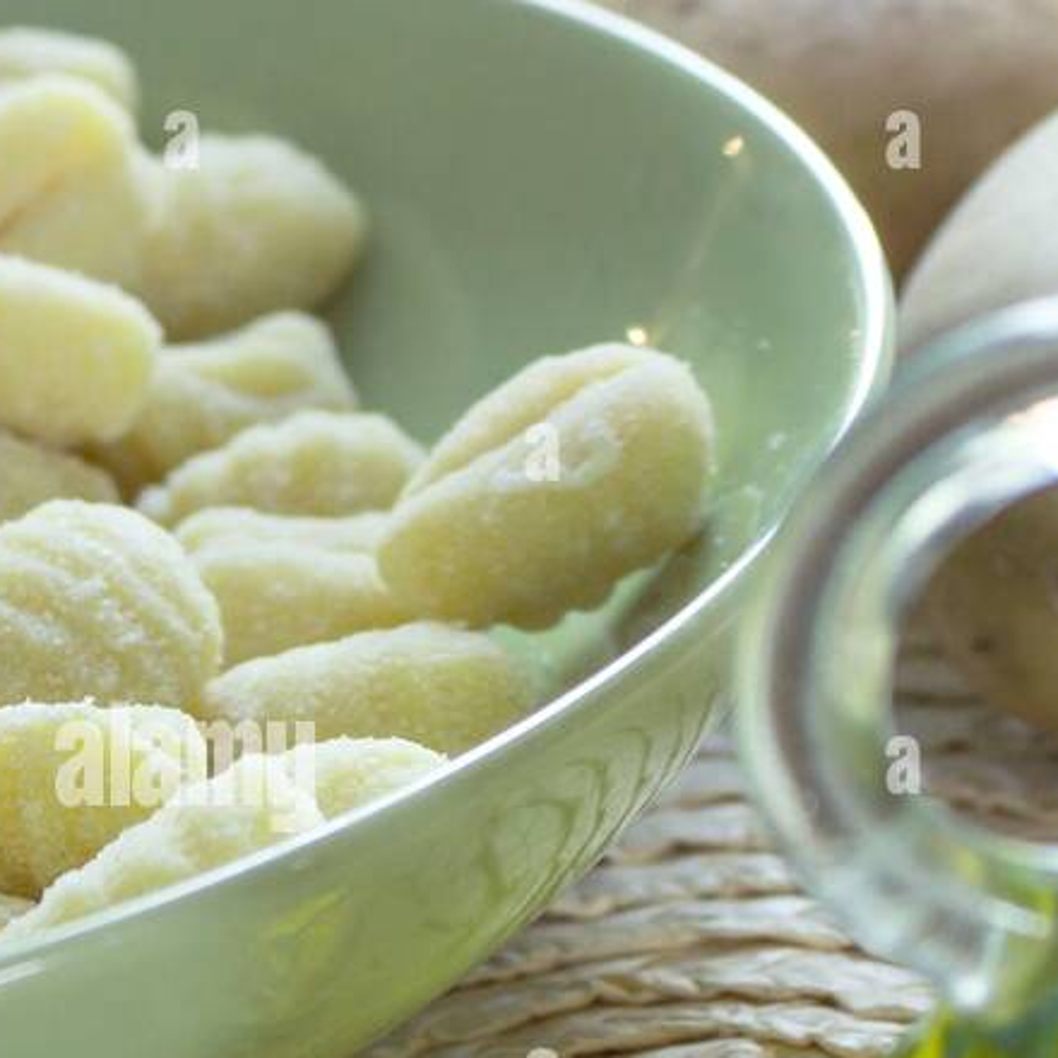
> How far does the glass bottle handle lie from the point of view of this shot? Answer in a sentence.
Its depth is about 14.4 inches.
